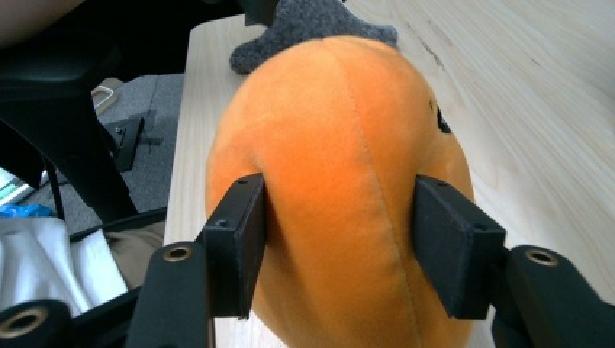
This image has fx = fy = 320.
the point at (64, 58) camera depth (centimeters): 30.1
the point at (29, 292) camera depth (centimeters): 24.2
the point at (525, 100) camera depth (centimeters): 26.7
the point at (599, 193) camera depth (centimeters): 20.6
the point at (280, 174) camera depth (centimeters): 8.8
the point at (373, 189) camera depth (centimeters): 8.4
